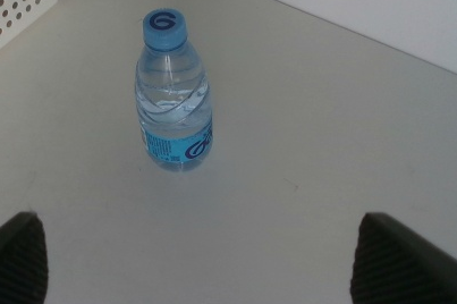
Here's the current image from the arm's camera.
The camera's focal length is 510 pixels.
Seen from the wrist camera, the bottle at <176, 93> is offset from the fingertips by 7 millimetres left.
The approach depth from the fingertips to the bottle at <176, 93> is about 286 millimetres.
